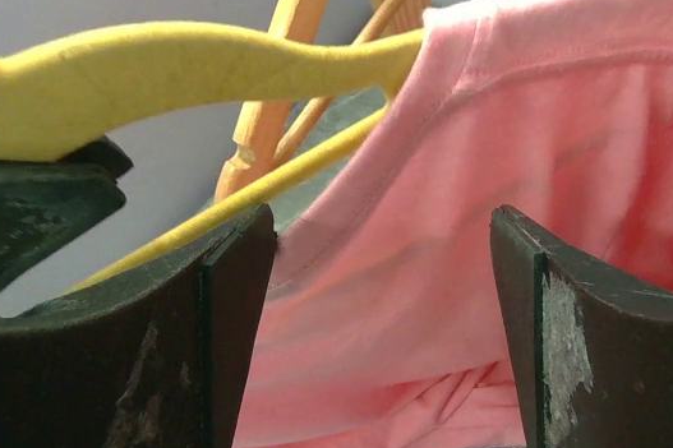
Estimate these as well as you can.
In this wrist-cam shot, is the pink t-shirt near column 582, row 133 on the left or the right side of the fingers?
Right

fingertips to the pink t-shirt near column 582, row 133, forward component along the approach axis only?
About 41 mm

